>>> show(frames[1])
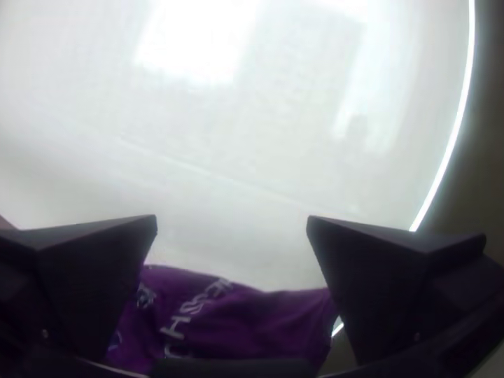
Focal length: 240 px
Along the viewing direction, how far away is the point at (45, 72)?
Approx. 31.8 cm.

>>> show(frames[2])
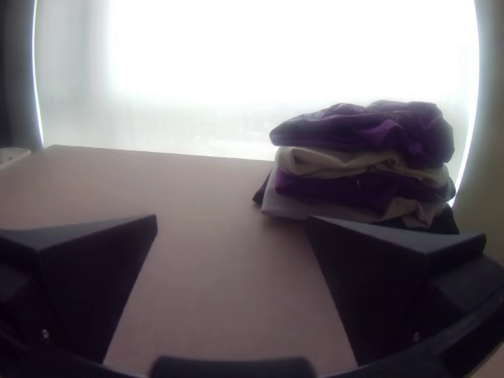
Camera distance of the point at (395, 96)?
Approx. 54.3 cm.

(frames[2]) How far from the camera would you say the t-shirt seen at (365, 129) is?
Approx. 28.7 cm.

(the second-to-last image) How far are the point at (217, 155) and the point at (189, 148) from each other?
Approx. 5.1 cm.

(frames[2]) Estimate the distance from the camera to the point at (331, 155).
Approx. 29.5 cm.

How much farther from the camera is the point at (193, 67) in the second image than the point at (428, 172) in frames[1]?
17.2 cm.

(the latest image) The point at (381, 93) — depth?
Approx. 55.1 cm.

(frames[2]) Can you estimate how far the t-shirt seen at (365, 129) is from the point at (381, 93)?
Approx. 37.7 cm.

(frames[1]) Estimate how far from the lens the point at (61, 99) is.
Approx. 34.4 cm.

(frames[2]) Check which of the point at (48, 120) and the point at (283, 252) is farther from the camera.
The point at (48, 120).

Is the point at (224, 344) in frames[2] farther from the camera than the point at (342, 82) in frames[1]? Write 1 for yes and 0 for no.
0

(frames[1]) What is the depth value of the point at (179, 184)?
Approx. 42.4 cm.

